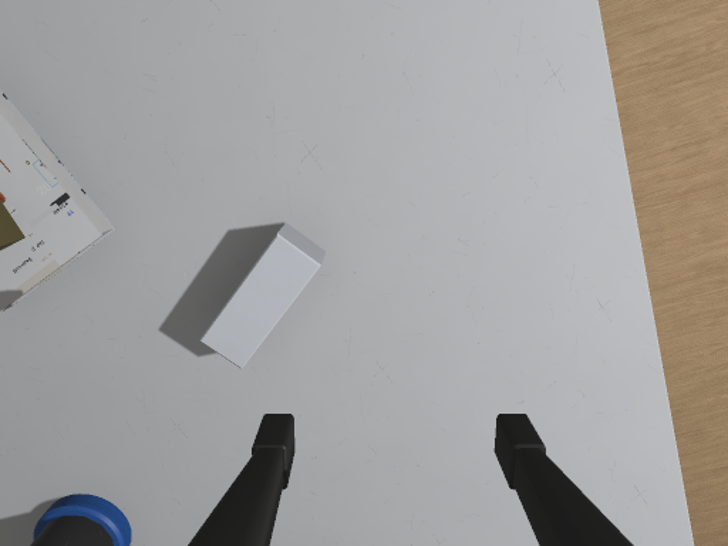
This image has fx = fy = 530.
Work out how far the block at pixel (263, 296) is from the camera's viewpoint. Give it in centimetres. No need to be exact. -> 42 cm
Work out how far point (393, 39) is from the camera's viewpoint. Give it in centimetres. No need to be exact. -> 42 cm
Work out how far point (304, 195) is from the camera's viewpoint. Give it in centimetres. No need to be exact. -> 45 cm
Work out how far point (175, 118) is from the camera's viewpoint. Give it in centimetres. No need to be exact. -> 43 cm
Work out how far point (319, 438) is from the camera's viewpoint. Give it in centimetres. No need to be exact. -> 51 cm
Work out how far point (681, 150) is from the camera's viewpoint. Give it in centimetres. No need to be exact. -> 127 cm
